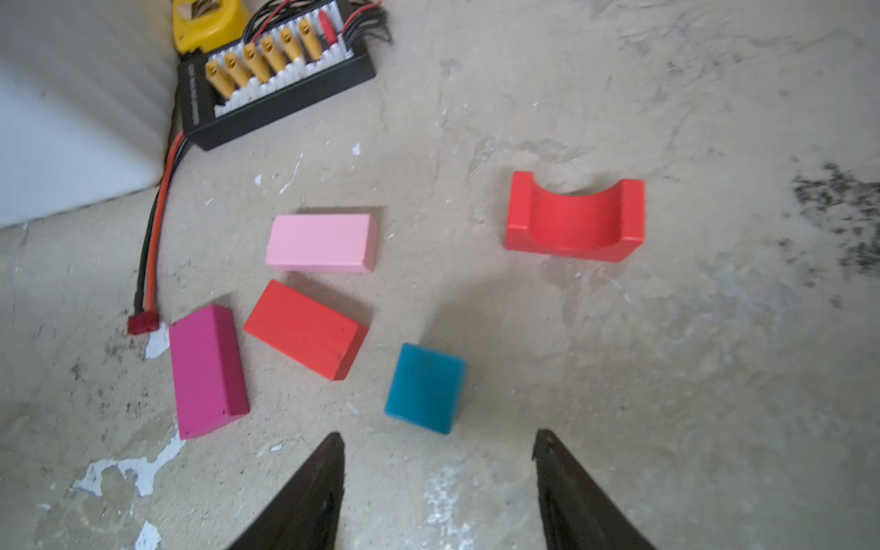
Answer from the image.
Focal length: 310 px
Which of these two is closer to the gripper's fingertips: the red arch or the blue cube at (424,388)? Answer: the blue cube
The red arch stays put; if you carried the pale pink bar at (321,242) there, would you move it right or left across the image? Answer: right
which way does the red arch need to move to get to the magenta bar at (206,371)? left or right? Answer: left
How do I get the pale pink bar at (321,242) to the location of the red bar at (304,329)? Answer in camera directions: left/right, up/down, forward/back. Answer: left: 0.4 cm / down: 4.4 cm / back: 1.3 cm
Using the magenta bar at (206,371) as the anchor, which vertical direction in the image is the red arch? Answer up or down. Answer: up
